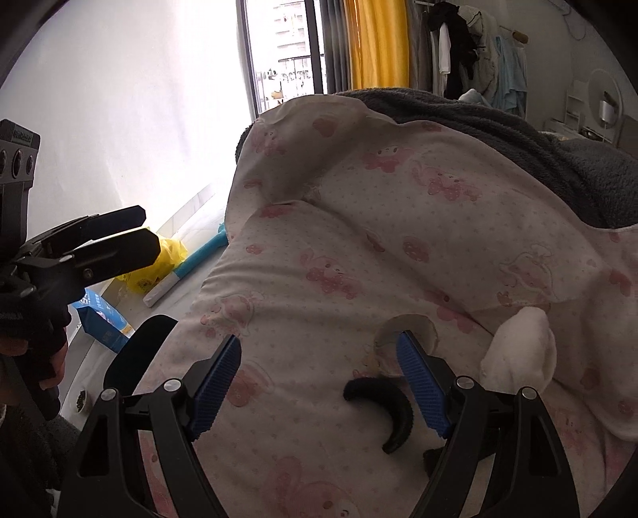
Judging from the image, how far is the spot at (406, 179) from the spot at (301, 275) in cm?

14.4

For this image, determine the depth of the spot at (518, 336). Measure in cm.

10.7

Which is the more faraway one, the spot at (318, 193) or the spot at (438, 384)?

spot at (318, 193)

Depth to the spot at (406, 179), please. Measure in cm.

22.8

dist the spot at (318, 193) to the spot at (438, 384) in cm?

27.9

